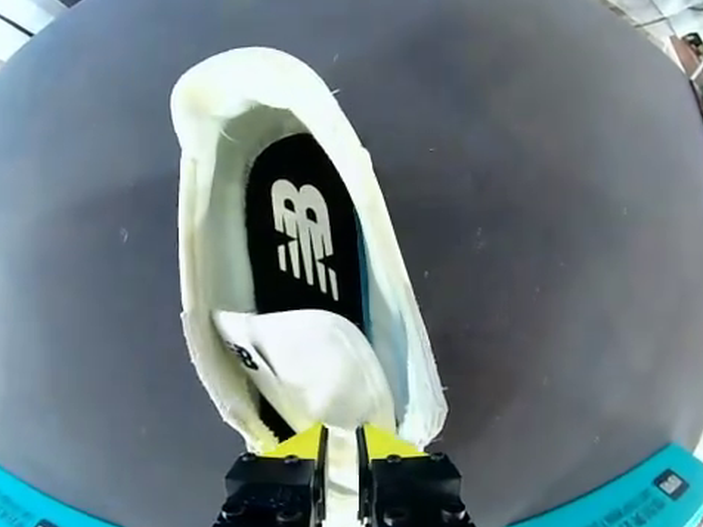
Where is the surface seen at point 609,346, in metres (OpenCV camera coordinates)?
(0.236, 0.065, 0.205)

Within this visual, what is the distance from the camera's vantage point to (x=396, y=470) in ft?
0.236

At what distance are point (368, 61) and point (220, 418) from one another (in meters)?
0.272

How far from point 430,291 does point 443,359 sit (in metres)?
0.047

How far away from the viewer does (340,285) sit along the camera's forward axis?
146 mm

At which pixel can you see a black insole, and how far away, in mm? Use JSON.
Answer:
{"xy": [304, 232], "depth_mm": 147}

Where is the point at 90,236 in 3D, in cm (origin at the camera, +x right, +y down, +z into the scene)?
(-19.7, -2.9, 17.7)

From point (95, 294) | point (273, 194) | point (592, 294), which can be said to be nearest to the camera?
point (273, 194)

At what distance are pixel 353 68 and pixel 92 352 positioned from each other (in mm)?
288

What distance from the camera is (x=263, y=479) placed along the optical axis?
66 millimetres

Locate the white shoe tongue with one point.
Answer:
(304, 365)

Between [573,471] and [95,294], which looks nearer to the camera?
[95,294]

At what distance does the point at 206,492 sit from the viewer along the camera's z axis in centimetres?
18.4

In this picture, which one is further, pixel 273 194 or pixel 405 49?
pixel 405 49

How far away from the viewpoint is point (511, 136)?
0.195 meters

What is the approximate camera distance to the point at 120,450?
0.179 m

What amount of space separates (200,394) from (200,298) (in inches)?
4.66

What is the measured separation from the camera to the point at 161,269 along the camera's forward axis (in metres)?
0.182

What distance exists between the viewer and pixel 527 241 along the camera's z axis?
0.646 feet
